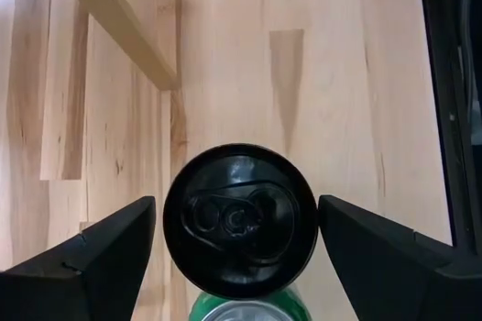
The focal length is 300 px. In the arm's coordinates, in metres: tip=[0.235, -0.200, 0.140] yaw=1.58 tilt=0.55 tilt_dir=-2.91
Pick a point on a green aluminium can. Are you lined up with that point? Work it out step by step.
Green aluminium can: at (267, 307)
Spot straight below the gripper: (240, 210)
Offset right in the picture: about 0.010 m
Offset up in the picture: about -0.050 m
Picture right, in the arm's axes = (cos(yaw), sin(yaw)) = (cos(1.58), sin(1.58)) = (-0.009, 1.000)
Picture up, in the arm's axes = (-sin(yaw), cos(yaw)) = (-1.000, -0.009)
Move = offset right * picture right + offset up * picture up = 0.010 * (-0.009, 1.000) + (-0.050) * (-1.000, -0.009) = (0.050, 0.010) m
Target = tip + move = (0.235, -0.200) + (0.050, 0.010) = (0.285, -0.190) m
Length of the move = sqrt(0.050^2 + 0.010^2) = 0.051 m
Lined up (within 0.02 m)? 0.051 >= 0.02, so no
